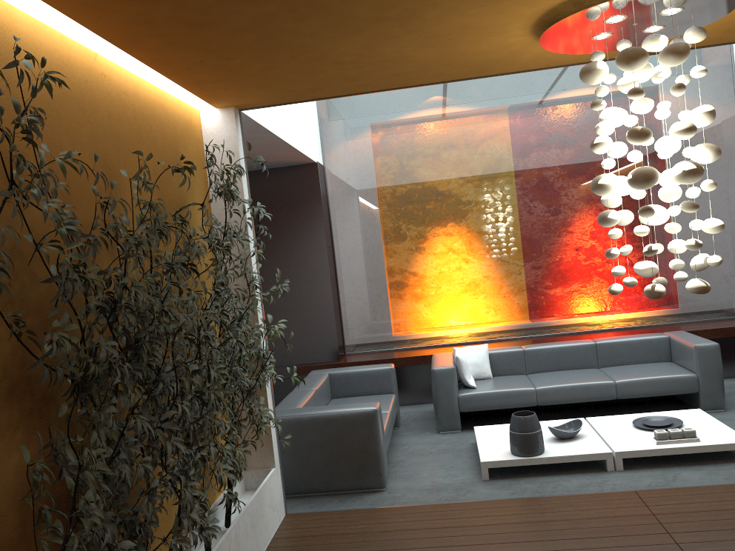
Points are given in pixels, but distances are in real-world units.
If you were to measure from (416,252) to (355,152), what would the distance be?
1.48 metres

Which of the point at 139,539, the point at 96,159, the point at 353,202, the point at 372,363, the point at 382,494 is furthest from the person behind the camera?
the point at 353,202

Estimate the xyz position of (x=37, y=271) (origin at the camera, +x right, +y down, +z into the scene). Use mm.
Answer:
(-1301, -16, 2594)

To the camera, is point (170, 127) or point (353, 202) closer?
point (170, 127)

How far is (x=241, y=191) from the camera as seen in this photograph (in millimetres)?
4666

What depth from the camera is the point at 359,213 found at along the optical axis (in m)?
8.27

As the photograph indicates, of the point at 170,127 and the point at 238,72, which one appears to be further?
the point at 170,127

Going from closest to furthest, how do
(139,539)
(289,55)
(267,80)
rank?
(139,539), (289,55), (267,80)

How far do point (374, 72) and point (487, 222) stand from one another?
423 cm

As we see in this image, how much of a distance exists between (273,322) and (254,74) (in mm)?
4426

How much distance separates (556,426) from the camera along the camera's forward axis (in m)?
5.84

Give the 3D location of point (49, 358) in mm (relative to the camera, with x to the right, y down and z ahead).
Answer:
(-1263, 331, 2612)

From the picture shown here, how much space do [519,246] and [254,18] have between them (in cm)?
565

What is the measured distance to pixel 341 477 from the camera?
5146mm

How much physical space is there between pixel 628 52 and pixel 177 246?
2.42m

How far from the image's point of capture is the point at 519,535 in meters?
4.10

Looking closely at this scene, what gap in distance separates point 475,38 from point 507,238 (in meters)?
4.61

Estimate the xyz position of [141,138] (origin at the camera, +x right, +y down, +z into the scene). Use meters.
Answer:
(-1.26, -0.76, 3.67)

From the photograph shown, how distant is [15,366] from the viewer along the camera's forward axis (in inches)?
94.8

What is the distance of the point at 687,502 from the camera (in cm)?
430

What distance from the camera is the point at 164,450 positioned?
9.10 ft

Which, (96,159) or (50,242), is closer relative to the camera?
(50,242)

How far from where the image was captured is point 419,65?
4.12 metres
